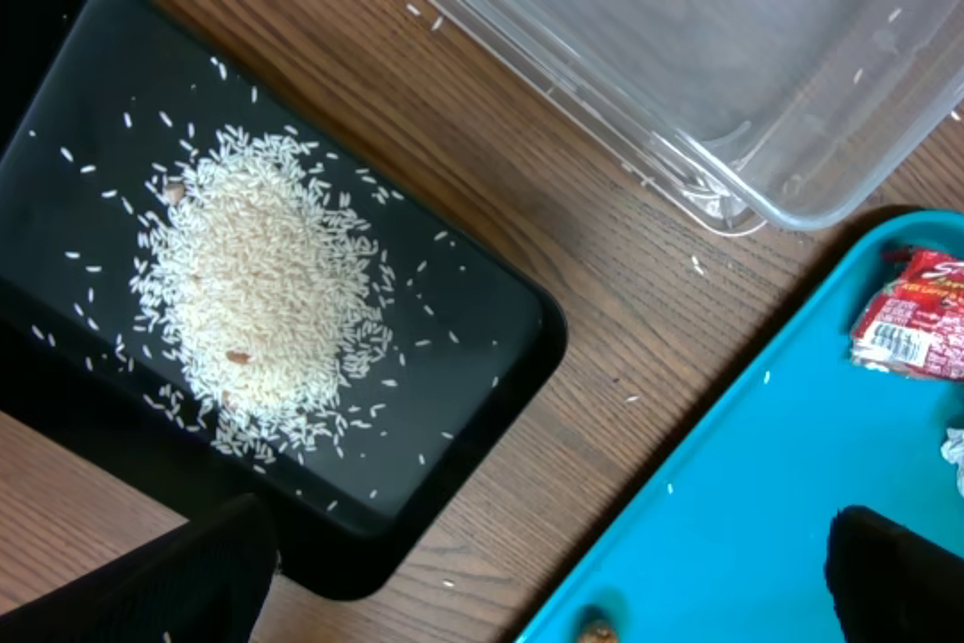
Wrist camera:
Operator: Which way should the end effector shift to line up with the teal tray near x=814, y=440, left or right?
Robot: Right
Operator: Along the approach direction, how far is the teal tray near x=814, y=440 past the fingertips? Roughly is fine.
Robot: 184 millimeters
Operator: Side of the shallow black rectangular tray near x=132, y=68 with respect to the end effector: left or right?
Robot: Left
Operator: is the red snack wrapper more right than the gripper fingers
(yes/no)
Robot: Yes
